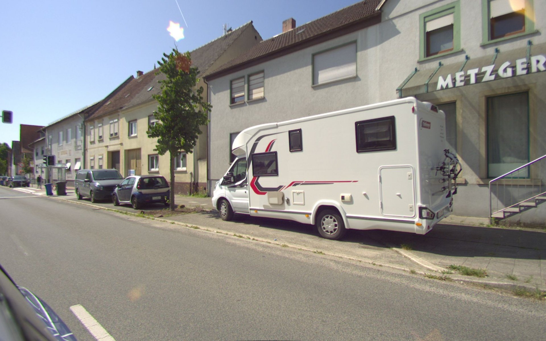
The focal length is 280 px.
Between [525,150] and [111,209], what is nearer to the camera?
[525,150]

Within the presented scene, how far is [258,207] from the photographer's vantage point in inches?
307

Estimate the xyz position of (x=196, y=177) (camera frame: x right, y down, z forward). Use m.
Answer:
(-4.54, 0.50, 17.91)

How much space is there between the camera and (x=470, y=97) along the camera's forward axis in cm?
852

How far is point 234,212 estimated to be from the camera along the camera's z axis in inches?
345

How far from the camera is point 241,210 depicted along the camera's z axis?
8.53 metres

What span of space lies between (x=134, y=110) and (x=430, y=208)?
2382 centimetres

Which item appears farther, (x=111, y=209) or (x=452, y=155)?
(x=111, y=209)

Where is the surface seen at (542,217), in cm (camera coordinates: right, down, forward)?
(624, 106, 647)

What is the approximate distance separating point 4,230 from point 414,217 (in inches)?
411

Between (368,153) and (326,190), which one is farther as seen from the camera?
(326,190)

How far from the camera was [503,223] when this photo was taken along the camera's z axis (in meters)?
6.98

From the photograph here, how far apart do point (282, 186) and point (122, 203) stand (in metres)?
9.59

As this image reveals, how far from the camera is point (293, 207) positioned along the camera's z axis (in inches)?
275

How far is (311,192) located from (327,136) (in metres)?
1.32

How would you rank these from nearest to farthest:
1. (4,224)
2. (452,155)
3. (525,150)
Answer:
(452,155)
(525,150)
(4,224)

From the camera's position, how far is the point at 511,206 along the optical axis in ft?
25.7

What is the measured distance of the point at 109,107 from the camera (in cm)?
3021

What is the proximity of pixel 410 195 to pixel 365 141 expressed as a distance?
4.37ft

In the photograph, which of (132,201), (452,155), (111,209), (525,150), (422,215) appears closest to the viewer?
(422,215)

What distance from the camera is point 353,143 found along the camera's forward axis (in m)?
5.85

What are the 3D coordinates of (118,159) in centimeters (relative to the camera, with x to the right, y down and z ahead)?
(-1435, -92, 2704)

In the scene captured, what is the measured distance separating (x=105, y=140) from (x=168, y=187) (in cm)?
1905
